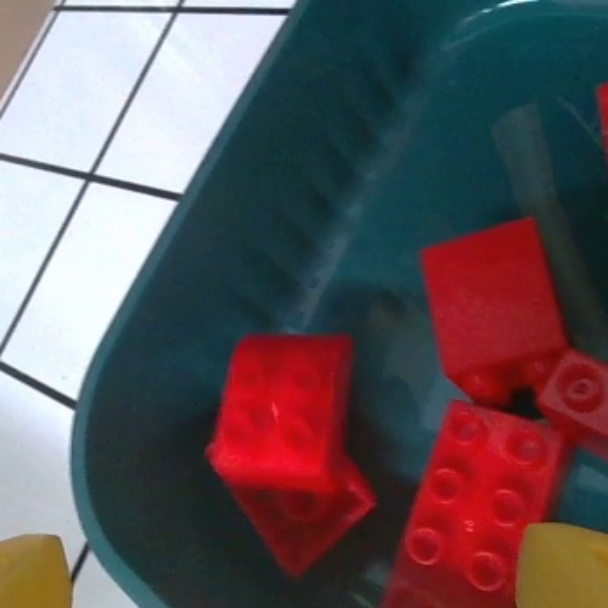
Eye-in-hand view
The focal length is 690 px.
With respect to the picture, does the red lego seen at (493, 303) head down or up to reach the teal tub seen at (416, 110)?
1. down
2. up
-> 2
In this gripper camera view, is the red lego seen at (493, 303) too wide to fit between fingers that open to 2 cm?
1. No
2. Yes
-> 2
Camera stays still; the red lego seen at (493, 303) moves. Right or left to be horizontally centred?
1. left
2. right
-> 1
